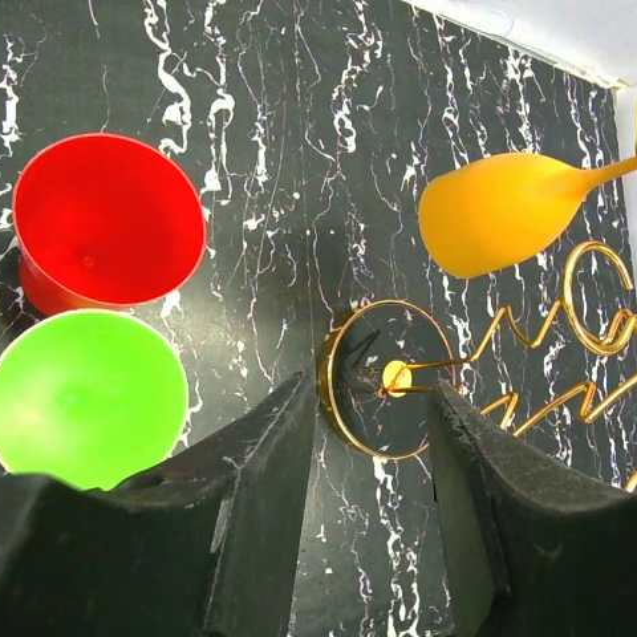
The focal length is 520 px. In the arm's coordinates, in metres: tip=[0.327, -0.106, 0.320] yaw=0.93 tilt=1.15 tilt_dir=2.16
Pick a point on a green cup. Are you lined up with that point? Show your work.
Green cup: at (85, 394)
Spot straight below the gripper: (133, 400)
Offset right in the image ≈ -0.041 m
Offset up in the image ≈ 0.001 m
Image right, in the arm's axes = (cos(yaw), sin(yaw)) = (cos(0.93), sin(0.93)) = (0.598, 0.802)
Image up, in the arm's axes = (-sin(yaw), cos(yaw)) = (-0.802, 0.598)
Move = offset right × image right + offset up × image up = -0.041 × (0.598, 0.802) + 0.001 × (-0.802, 0.598) = (-0.025, -0.032) m
Goal = tip + move = (0.327, -0.106) + (-0.025, -0.032) = (0.302, -0.138) m
Length of the move = √((-0.025)² + (-0.032)²) = 0.041 m
Lined up (within 0.02 m)? 0.041 ≥ 0.02, so no
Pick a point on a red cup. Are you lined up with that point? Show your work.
Red cup: at (109, 222)
Spot straight below the gripper: (133, 400)
Offset right in the image ≈ -0.040 m
Offset up in the image ≈ 0.106 m
Image right, in the arm's axes = (cos(yaw), sin(yaw)) = (cos(0.93), sin(0.93)) = (0.598, 0.802)
Image up, in the arm's axes = (-sin(yaw), cos(yaw)) = (-0.802, 0.598)
Move = offset right × image right + offset up × image up = -0.040 × (0.598, 0.802) + 0.106 × (-0.802, 0.598) = (-0.109, 0.031) m
Goal = tip + move = (0.327, -0.106) + (-0.109, 0.031) = (0.218, -0.075) m
Length of the move = √((-0.109)² + 0.031²) = 0.113 m
Lined up (within 0.02 m)? 0.113 ≥ 0.02, so no
